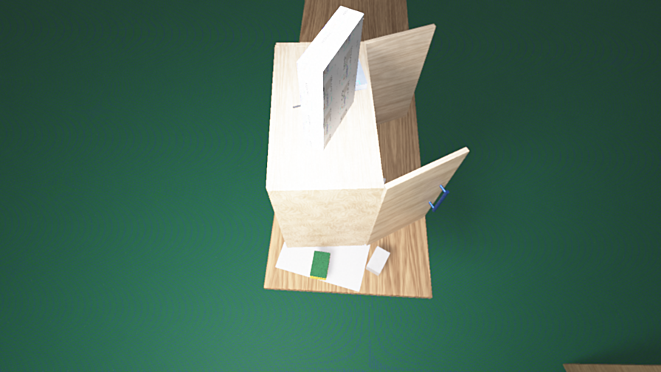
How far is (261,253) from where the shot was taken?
2.043m

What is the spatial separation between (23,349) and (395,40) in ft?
7.939

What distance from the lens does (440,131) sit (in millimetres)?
2503

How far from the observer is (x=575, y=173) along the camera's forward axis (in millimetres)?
2345

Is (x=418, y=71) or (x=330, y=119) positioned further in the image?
(x=418, y=71)

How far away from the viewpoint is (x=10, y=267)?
1981 mm

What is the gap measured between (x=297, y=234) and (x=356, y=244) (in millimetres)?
246

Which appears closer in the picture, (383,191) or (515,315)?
(383,191)

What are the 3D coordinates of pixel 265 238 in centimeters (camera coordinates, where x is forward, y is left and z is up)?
(209.0, 41.0, -33.0)

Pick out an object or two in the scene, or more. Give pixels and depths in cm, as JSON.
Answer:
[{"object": "box", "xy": [330, 77], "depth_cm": 67.7}, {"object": "sponge", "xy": [319, 265], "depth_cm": 115.5}, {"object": "block", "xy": [378, 260], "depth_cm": 116.7}]

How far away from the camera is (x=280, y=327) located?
1.847 m

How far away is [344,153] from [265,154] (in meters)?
1.608

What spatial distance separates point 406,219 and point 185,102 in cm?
215.2

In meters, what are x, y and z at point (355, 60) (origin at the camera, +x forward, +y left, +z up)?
(0.790, -0.059, 0.302)

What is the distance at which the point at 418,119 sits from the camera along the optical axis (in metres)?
2.557

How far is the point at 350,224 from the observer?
1036mm

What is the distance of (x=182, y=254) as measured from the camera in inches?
80.07

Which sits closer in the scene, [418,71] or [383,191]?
[383,191]
